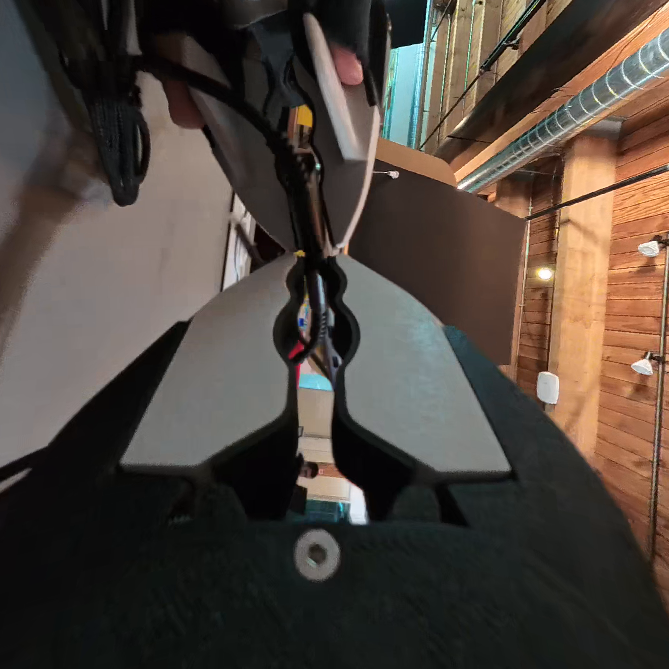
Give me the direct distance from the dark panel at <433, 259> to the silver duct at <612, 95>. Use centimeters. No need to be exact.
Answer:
286 cm
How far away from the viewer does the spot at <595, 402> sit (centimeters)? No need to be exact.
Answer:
Close to 354 cm.
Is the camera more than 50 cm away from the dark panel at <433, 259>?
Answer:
Yes.
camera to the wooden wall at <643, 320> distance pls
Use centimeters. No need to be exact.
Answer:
I'd estimate 314 cm.
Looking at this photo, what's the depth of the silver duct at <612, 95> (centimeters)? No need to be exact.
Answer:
The depth is 245 cm.
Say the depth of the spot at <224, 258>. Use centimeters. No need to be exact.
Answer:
It's roughly 49 cm from the lens.
